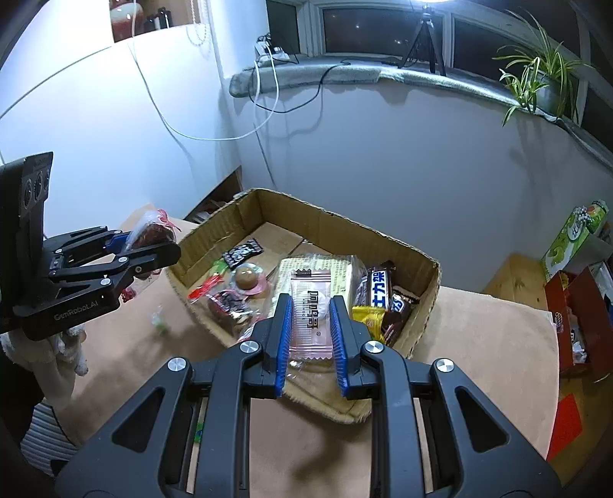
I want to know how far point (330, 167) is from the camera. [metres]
Approximately 0.653 m.
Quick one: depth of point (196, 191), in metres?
Point (196, 191) sits about 0.630 m away.
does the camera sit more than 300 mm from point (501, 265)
yes
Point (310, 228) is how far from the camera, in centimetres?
30.0 cm, roughly.
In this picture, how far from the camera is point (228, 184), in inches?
Around 32.2 in.
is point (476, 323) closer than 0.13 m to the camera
no
